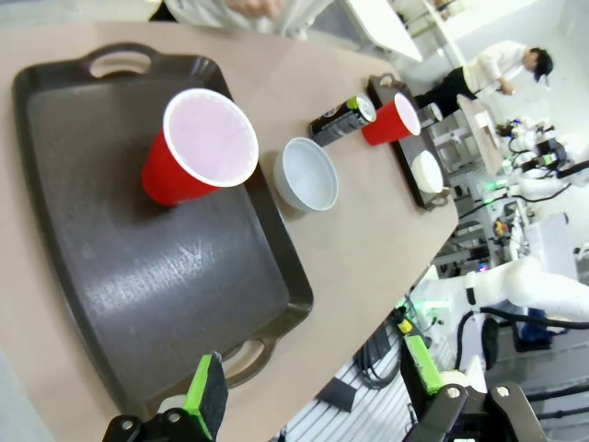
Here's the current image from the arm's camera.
### Identify whichever of the point at (281, 342) and the white bowl at (306, 173) lies farther from the camera.
The white bowl at (306, 173)

### I want to know how far the point at (144, 71) is from the camera. Answer in inches. A rough figure will do. Say it as you would aloud.
Fifteen inches

### The point at (66, 166): less than 5 inches from camera? Write 1 for yes and 0 for no.
0

### Please tell me the depth of the point at (307, 396) as seen from the camera. Answer in inches. A rough figure will do. Say it as you would aloud.
Seventeen inches

### Quick one: depth of the point at (360, 231) in inches? A rough figure will do. Say it as you would aloud.
Twenty-five inches

### From the viewpoint of this shot, is the point at (44, 415) under 5 inches away? Write 1 for yes and 0 for no.
0

### What is the depth value of the point at (504, 27) in inches? A rough figure will do. Say it as you would aloud.
One hundred three inches

